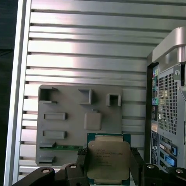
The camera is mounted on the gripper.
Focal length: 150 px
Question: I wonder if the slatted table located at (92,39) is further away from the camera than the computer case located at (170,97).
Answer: yep

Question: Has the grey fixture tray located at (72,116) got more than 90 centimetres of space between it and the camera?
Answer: nope

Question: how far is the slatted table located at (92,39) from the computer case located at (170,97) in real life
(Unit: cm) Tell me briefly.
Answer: About 25 centimetres, straight-line.

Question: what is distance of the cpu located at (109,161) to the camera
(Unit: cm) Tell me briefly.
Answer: Roughly 15 centimetres from the viewpoint.

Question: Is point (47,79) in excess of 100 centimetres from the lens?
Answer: nope

